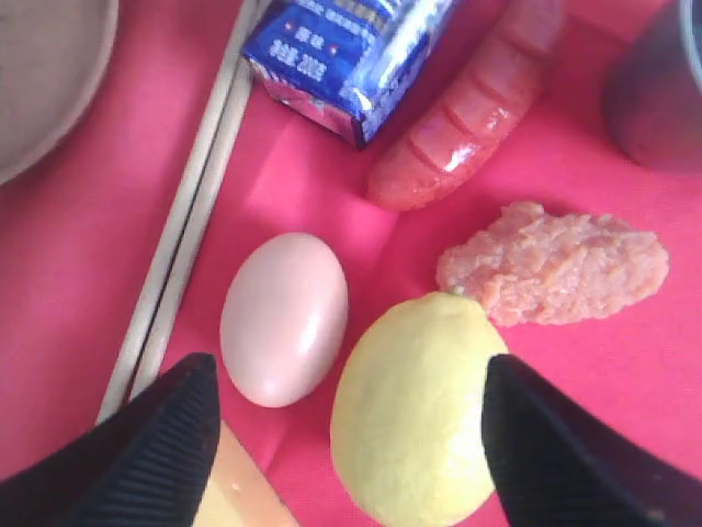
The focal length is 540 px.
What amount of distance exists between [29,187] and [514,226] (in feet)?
0.60

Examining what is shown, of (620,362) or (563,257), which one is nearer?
(563,257)

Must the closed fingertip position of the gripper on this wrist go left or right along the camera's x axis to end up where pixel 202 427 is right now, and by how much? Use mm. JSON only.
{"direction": "left", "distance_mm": 30}

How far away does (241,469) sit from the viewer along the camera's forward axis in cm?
19.0

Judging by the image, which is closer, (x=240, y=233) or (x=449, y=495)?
(x=449, y=495)

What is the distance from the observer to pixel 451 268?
188 millimetres

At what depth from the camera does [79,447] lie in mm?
79

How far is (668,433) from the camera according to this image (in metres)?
0.20

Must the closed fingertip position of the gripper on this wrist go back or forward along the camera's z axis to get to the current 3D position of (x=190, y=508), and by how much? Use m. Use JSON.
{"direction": "back", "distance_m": 0.018}

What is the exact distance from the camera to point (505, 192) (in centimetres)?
20.3

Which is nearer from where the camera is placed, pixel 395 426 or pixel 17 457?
pixel 395 426

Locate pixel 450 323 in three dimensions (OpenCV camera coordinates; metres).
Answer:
(0.030, 0.024, 0.160)

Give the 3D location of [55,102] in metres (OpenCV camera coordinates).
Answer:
(-0.112, -0.054, 0.210)

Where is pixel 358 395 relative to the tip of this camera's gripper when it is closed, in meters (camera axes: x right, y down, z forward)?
(0.001, 0.012, 0.042)

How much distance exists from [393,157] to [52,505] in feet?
0.48

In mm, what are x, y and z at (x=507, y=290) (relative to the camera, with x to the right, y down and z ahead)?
(53, 16, 180)

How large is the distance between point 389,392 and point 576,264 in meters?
0.07

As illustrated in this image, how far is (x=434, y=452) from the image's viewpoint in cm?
14.6

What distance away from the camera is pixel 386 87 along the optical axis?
0.17 metres

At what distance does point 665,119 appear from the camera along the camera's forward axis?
0.16 metres

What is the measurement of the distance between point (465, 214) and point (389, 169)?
3.6 cm

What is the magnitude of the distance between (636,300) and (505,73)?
86 mm

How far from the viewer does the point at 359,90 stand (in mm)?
162

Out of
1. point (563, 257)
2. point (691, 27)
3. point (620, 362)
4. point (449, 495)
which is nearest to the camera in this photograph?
point (691, 27)

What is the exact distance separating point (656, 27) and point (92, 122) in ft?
0.64

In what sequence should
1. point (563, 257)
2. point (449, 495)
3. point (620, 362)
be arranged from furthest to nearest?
point (620, 362) > point (563, 257) > point (449, 495)

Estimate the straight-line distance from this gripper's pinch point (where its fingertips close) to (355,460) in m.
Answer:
0.05
